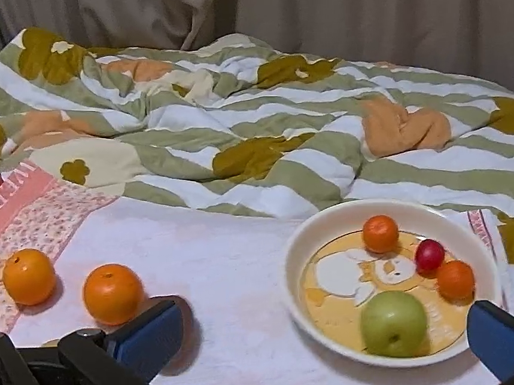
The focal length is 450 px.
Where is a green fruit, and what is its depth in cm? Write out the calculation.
Location: (393, 318)
Endpoints: (360, 324), (427, 324)
Apparent size = 427 − 360 = 67 px
True size ≈ 5.2 cm
Distance = focal length × true size ÷ apparent size = 450 × 5.2 ÷ 67 = 34.9 cm
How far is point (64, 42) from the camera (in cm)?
109.9
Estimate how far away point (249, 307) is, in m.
0.392
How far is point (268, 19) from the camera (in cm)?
143.0
